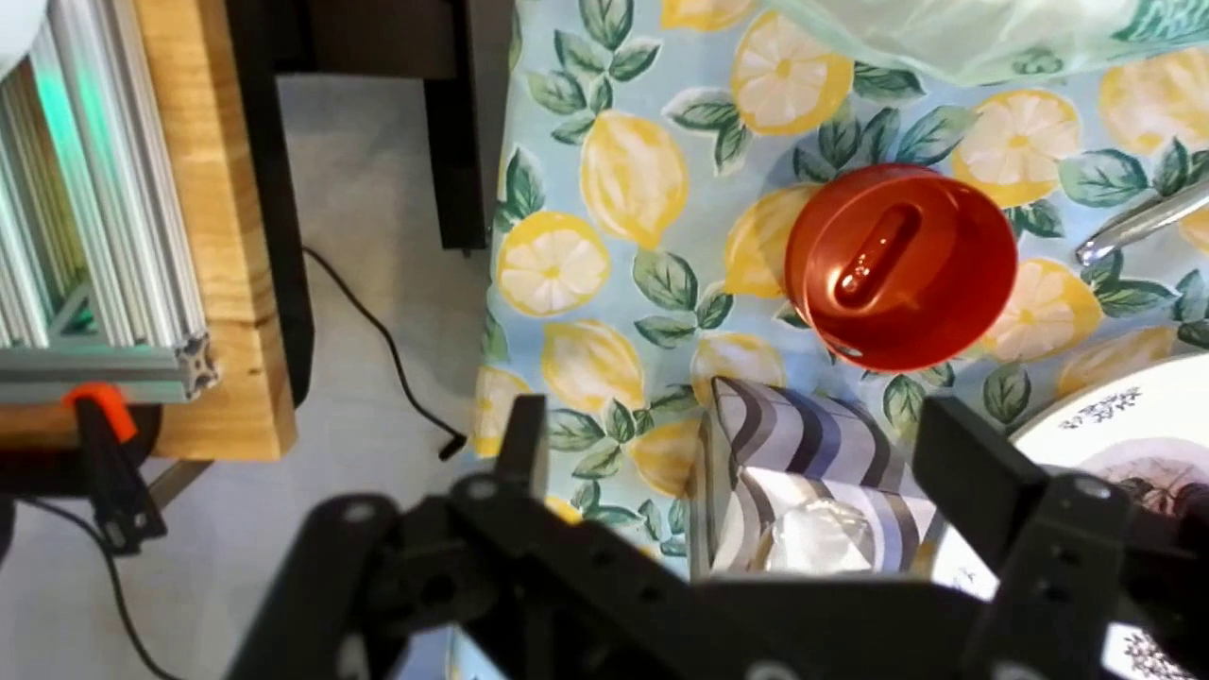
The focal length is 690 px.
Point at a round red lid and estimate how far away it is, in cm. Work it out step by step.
Location: (955, 274)
Opposite edges: (797, 218), (997, 318)
Apparent size = sqrt((997 - 797)^2 + (318 - 218)^2) = 224 px
Real size ≈ 12.9 cm
Distance from the camera = focal length * real size / apparent size = 690 * 12.9 / 224 = 39.7 cm
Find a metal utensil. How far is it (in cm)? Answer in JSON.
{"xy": [1147, 221], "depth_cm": 44.4}
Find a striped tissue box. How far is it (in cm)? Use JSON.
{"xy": [803, 434], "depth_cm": 42.4}
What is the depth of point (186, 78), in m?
0.385
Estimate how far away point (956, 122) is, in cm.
43.6
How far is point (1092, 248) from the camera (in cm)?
45.5
